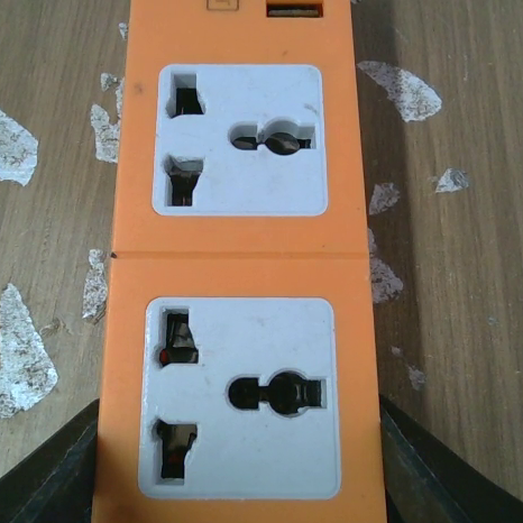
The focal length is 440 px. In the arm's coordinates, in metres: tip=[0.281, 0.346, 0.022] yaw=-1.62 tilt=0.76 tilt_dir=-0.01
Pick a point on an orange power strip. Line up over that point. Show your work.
Orange power strip: pixel (238, 431)
Spot straight below the gripper: (238, 422)
Gap right in the image ~ 0.001 m
Gap up in the image ~ -0.001 m
Image right, in the arm's axes = (cos(yaw), sin(yaw)) = (cos(-1.62), sin(-1.62)) = (-0.049, -0.999)
Image up, in the arm's axes = (-sin(yaw), cos(yaw)) = (0.999, -0.049)
Move = gap right * image right + gap up * image up = 0.001 * (-0.049, -0.999) + (-0.001) * (0.999, -0.049) = (-0.001, -0.001) m
New position = tip + move = (0.281, 0.346) + (-0.001, -0.001) = (0.280, 0.345) m
Length of the move = sqrt((-0.001)**2 + (-0.001)**2) = 0.001 m
Lined up before the move (within 0.02 m)? 0.001 < 0.02, so yes
